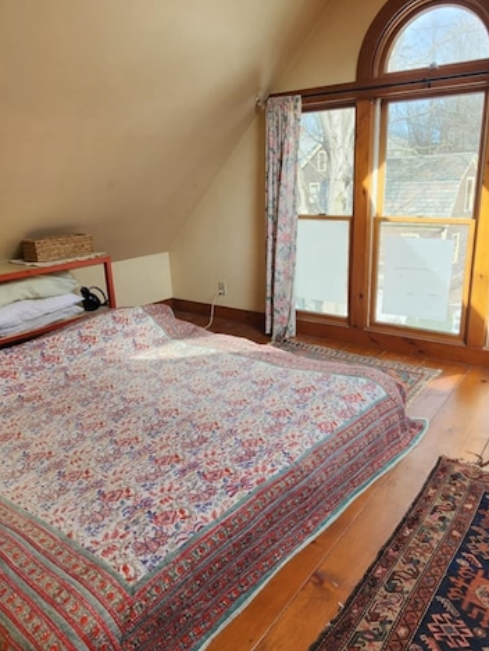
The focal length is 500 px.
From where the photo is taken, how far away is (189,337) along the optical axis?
297 centimetres

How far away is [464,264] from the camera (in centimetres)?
326

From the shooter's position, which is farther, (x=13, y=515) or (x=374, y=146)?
(x=374, y=146)

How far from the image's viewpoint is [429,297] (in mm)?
3463

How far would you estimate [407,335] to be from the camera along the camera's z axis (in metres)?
3.58

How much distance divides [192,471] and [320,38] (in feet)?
10.5

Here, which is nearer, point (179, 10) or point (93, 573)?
point (93, 573)

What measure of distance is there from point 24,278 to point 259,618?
7.92ft

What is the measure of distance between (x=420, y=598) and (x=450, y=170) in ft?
8.71

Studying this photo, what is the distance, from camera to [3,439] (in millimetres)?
1883

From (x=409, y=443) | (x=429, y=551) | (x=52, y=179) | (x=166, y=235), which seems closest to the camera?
(x=429, y=551)

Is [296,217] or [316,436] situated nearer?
[316,436]

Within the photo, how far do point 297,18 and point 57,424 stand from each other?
296 cm

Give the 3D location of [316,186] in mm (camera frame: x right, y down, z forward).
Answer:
(564, -1077, 3816)

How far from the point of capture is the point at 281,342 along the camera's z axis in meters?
3.93

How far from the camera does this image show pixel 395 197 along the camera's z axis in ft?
11.4

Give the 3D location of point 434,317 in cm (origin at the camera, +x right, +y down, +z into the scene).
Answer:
(136, -6, 348)

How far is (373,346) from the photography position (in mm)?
3736

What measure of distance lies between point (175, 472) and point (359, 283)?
98.1 inches

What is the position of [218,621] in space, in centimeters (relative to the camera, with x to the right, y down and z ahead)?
(-7, 84, 142)

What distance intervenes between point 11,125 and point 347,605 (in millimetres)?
2578

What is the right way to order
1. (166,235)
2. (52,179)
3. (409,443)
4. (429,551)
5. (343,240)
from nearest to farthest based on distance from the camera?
(429,551) < (409,443) < (52,179) < (343,240) < (166,235)

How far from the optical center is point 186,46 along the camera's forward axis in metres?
2.83
